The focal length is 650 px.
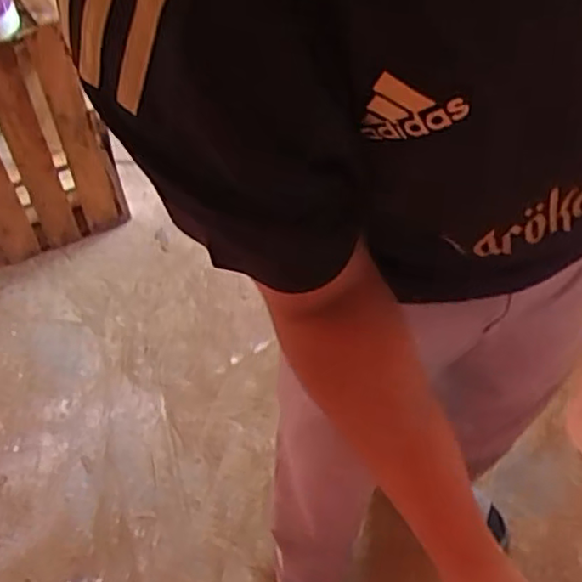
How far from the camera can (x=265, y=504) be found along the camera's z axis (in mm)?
1275

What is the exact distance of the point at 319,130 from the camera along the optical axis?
0.74 meters

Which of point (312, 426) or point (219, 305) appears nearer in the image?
point (312, 426)

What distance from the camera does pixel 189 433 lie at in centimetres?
138.9

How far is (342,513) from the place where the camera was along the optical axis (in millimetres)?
883

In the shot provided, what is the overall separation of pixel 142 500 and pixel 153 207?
0.87 meters

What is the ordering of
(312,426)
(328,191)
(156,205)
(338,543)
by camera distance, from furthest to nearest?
(156,205) → (338,543) → (312,426) → (328,191)

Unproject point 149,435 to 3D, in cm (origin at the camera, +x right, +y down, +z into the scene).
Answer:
(-30.9, 31.4, 138.7)

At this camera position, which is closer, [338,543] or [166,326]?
[338,543]

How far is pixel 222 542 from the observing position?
4.024ft

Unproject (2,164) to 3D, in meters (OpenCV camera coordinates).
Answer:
(-0.698, -0.305, 1.582)

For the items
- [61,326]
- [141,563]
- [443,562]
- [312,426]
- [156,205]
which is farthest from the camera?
[156,205]

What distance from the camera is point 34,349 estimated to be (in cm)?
152.6

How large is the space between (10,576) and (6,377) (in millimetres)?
475

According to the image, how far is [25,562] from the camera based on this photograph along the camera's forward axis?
118.3 centimetres

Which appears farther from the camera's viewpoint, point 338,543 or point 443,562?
point 338,543

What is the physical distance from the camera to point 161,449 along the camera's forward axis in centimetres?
136.0

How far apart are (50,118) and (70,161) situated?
0.397 ft

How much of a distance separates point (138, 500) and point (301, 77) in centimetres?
90.7

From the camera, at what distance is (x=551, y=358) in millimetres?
897

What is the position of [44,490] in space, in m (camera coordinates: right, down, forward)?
(-0.503, 0.407, 1.279)

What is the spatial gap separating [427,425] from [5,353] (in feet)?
4.29

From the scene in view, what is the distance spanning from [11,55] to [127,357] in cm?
69.4
